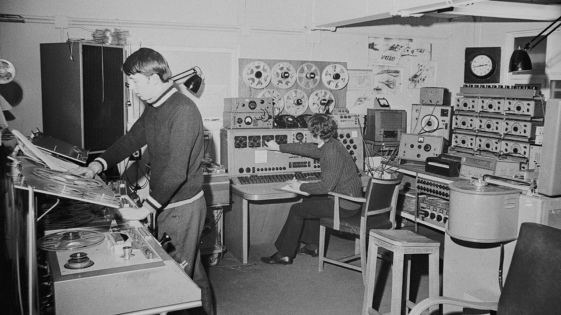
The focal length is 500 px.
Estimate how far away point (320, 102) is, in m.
5.582
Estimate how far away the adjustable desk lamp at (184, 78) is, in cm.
484.0
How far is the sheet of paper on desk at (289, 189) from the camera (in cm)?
447.7
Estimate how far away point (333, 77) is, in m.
5.629
